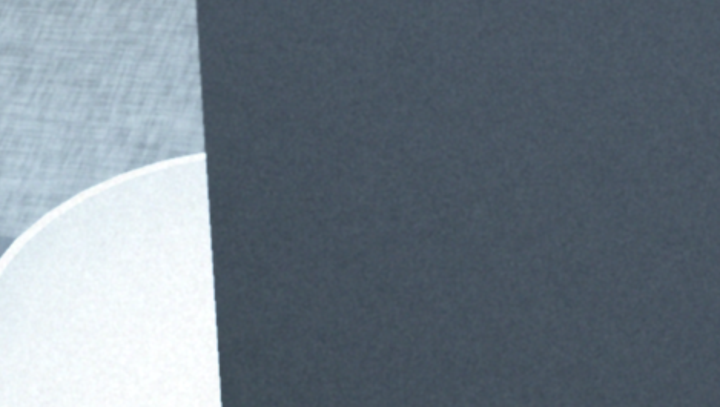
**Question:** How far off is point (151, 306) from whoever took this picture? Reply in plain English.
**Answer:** I'd say 0.644 m.

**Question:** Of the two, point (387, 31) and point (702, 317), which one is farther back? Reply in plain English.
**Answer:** It's point (387, 31).

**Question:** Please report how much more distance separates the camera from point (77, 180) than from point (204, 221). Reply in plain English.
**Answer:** Estimated 1.274 m.

